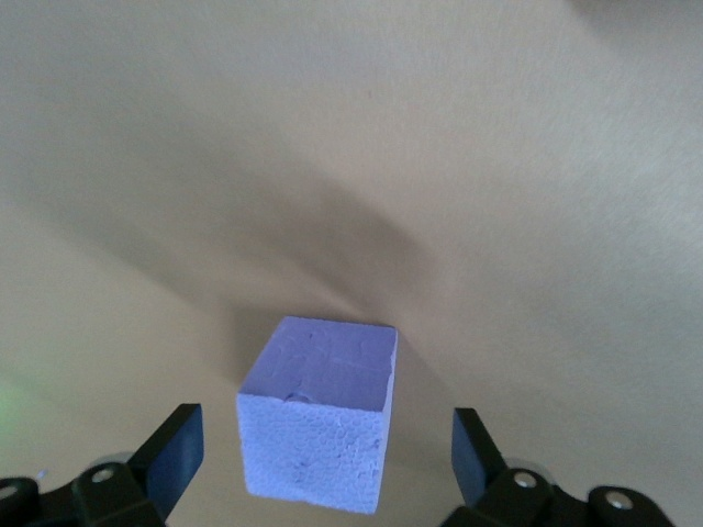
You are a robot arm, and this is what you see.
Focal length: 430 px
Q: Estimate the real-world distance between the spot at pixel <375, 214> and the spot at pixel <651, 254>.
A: Around 0.117 m.
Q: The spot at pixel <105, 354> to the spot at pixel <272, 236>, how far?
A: Around 0.137 m.
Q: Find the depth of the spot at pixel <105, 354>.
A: Around 0.252 m.
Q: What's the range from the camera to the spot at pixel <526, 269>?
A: Around 0.188 m.
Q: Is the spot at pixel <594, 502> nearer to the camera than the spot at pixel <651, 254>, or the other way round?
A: The spot at pixel <594, 502>.
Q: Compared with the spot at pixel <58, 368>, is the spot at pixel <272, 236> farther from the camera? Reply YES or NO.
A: NO.
